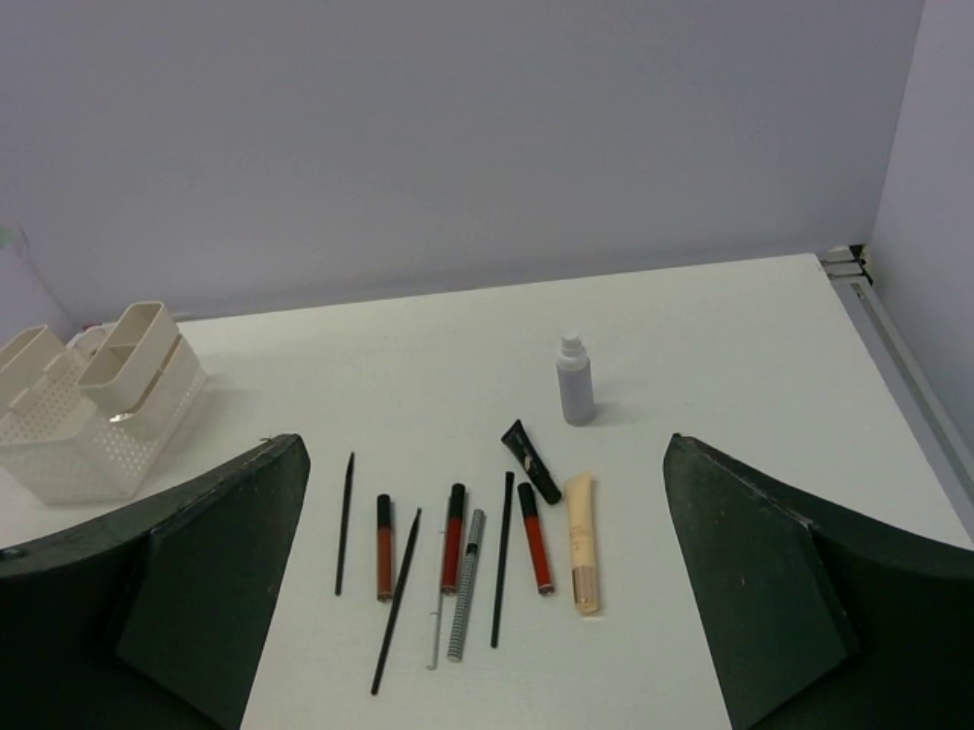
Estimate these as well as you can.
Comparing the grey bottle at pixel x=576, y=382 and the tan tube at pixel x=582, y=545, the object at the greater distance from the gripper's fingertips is the grey bottle.
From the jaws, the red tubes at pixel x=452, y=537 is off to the left as seen in the photo.
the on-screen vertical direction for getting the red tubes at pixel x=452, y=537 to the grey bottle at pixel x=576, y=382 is up
